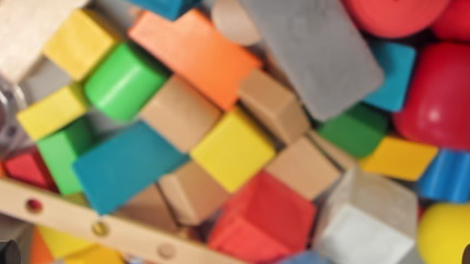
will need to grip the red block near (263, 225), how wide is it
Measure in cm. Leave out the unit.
6.9

